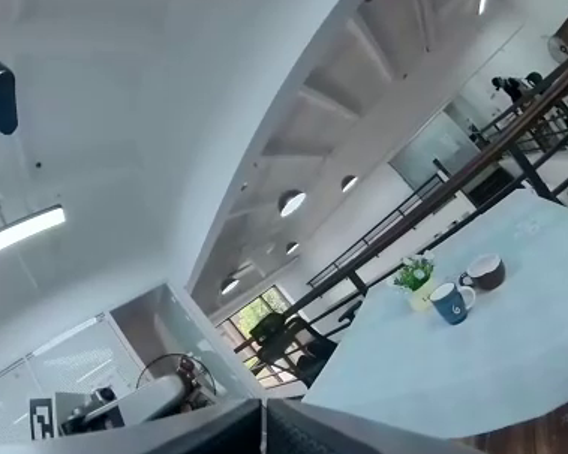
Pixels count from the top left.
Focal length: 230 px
Operator: In terms of distance from the camera, does the surface at (429,267) exceed the cup at (448,301)? (Y/N)
Robot: Y
Operator: How far are the surface at (382,340) and the cup at (448,301) from each other? No need to be exact.
Robot: 0.3 metres
Operator: the depth at the surface at (309,342)? No need to be exact.
Robot: 1.6 metres
Operator: i need the depth for the surface at (86,268)
No need to be exact.
Robot: 2.4 metres
Operator: Please report how much more distance separates the camera from the surface at (300,336) than from the surface at (382,340). No need to be exact.
Robot: 1.0 metres
Operator: does the surface at (92,182) sit further than 6 metres away from the lens
(Y/N)
Robot: N
